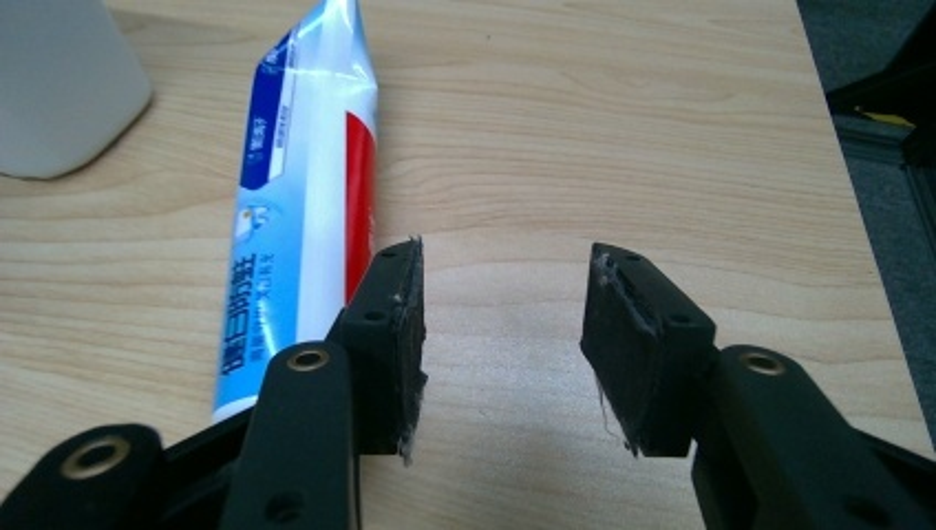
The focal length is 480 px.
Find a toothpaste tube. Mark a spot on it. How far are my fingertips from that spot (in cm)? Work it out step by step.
Where the fingertips would meet: pixel (505, 292), depth ≈ 11.2 cm
Toothpaste tube: pixel (303, 219), depth ≈ 13.4 cm
Forward = object depth − fingertip depth = 13.4 − 11.2 = 2.2 cm
Right of the fingertips ≈ -5.5 cm
Down from the fingertips ≈ -1.9 cm
Straight-line distance = √(forward² + right² + down²) = √(2.2² + (-5.5)² + (-1.9)²) = 6.2 cm
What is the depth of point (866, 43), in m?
1.31
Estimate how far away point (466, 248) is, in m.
0.17
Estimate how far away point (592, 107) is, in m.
0.21
